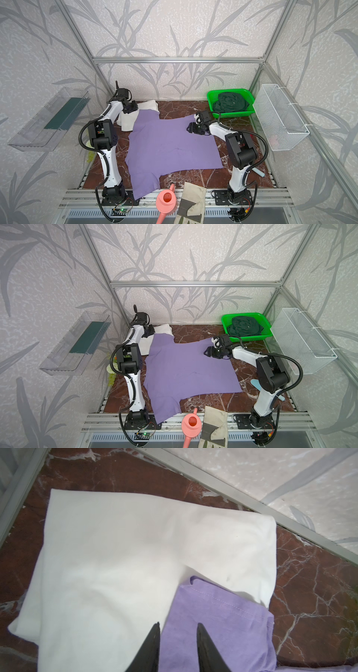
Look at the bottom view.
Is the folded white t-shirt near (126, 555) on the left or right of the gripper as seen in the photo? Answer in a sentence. In the photo, the folded white t-shirt near (126, 555) is found to the left of the gripper.
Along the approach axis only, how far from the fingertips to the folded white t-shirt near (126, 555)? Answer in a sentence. Along the gripper's pointing direction, the folded white t-shirt near (126, 555) lies ahead of the fingertips by 72 millimeters.
